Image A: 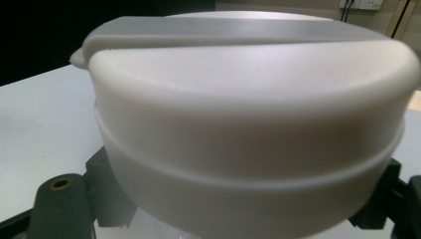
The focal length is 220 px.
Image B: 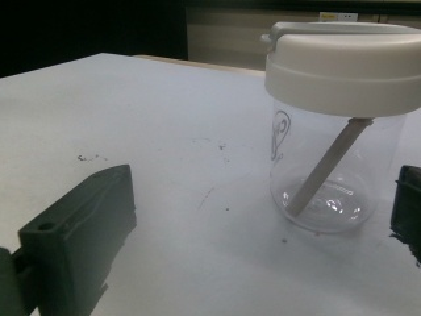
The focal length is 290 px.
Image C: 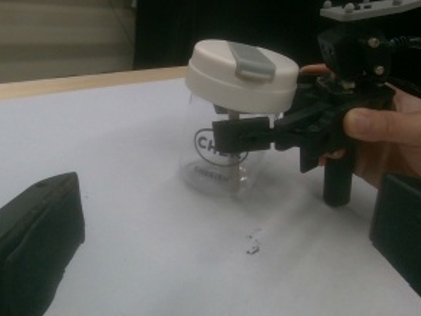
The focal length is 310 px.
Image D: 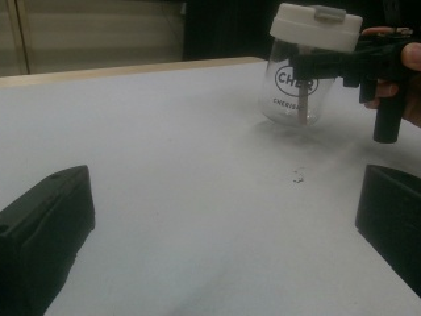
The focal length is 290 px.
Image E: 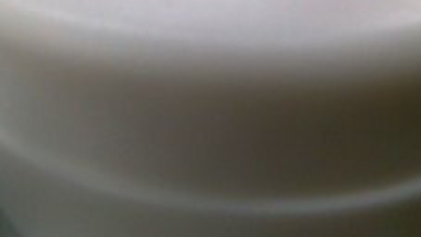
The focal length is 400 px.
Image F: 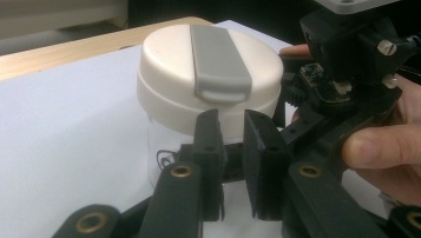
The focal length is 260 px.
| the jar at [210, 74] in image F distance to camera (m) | 0.101 |
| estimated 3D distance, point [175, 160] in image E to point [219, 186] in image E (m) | 0.007 |
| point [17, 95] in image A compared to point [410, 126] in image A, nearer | point [410, 126] in image A |
